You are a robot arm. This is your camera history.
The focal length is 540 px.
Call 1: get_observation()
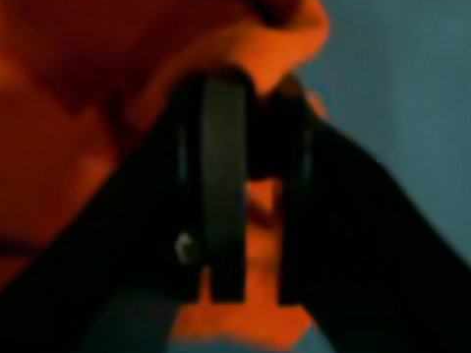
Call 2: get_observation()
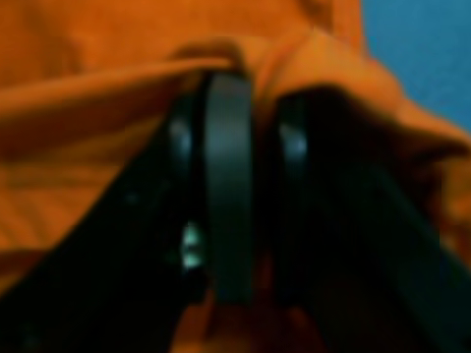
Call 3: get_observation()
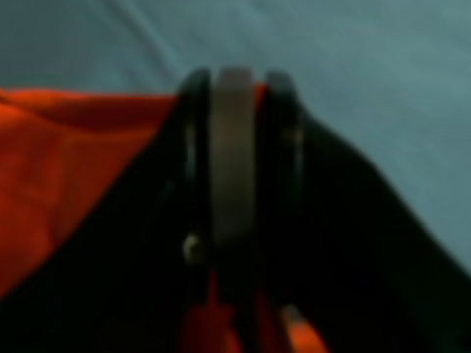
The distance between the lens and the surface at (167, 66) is 214mm.
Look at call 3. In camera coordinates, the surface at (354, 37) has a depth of 218mm.
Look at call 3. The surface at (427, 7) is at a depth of 220mm.
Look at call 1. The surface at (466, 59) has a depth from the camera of 190mm.
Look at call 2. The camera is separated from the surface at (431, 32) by 154mm.
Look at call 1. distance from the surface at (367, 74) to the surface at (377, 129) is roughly 22mm
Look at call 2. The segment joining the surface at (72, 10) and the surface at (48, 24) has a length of 10mm.
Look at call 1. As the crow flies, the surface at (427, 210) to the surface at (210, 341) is 83mm.
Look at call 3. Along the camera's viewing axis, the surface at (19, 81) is 211mm out.
